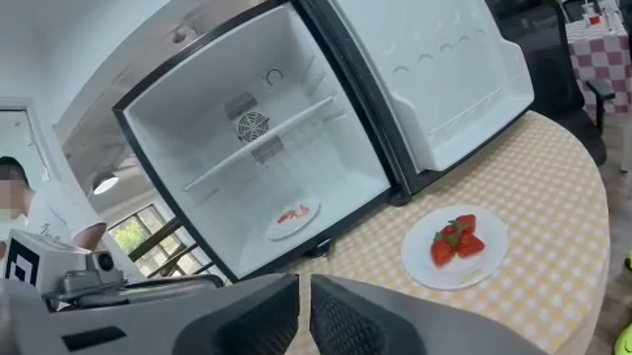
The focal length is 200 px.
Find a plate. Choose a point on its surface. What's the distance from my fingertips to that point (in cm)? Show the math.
Where the fingertips would meet: pixel (292, 273), depth ≈ 10.7 cm
Plate: pixel (300, 212), depth ≈ 48.6 cm
Ahead = object depth − fingertip depth = 48.6 − 10.7 = 37.9 cm
Right of the fingertips ≈ -0.1 cm
Down from the fingertips ≈ 2.5 cm
Distance = √(ahead² + right² + down²) = √(37.9² + (-0.1)² + 2.5²) = 38.0 cm
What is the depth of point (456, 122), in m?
0.291
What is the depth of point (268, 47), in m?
0.408
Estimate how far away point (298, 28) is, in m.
0.320
